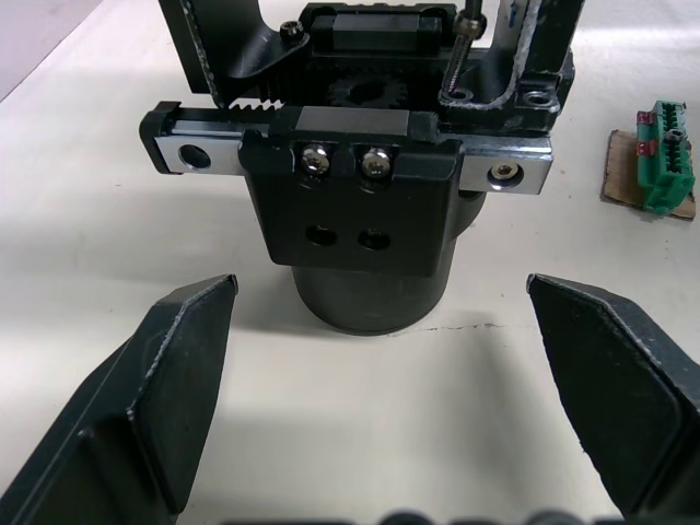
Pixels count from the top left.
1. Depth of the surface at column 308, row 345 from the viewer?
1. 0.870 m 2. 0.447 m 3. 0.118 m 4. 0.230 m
3
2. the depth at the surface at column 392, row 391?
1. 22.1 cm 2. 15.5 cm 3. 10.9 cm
3
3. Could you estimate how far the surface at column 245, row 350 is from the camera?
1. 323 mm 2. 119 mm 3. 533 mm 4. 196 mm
2
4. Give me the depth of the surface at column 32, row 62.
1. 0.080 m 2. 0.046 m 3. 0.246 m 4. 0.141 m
3
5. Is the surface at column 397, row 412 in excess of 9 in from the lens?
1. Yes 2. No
2
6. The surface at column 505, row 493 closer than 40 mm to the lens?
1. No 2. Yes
1
